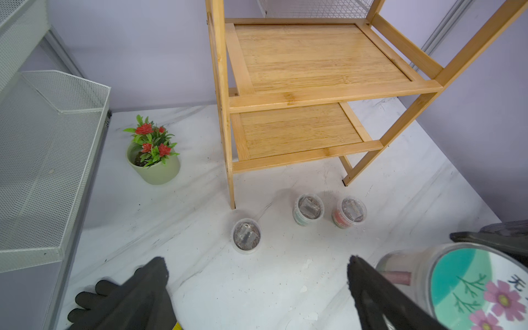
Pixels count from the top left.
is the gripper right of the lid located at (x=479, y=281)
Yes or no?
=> no
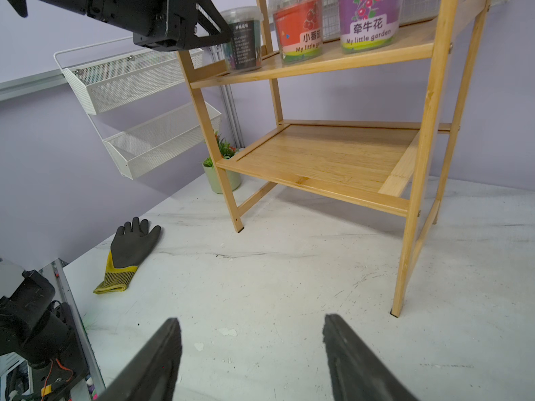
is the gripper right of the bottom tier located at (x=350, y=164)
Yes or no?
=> no
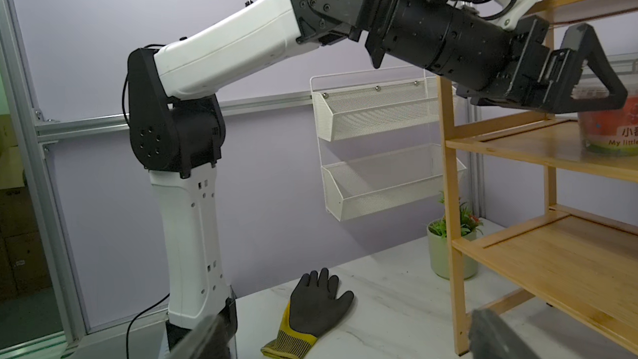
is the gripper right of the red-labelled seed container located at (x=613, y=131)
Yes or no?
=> no
